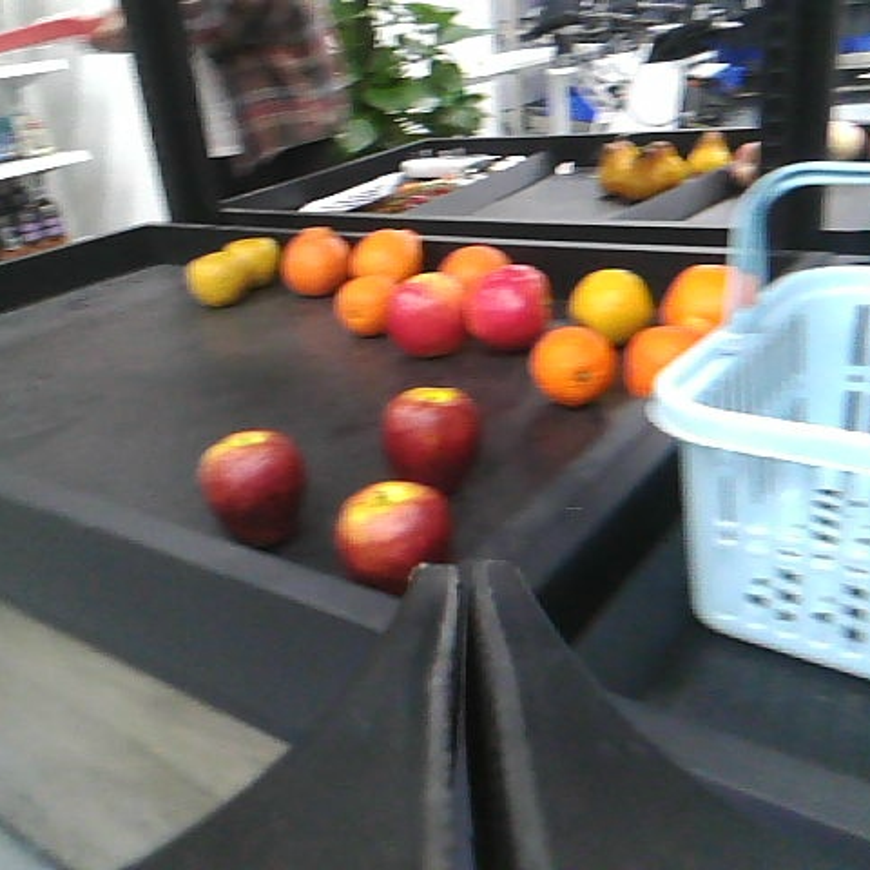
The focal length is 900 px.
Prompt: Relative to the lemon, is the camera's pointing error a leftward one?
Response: no

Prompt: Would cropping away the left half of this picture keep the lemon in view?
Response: no

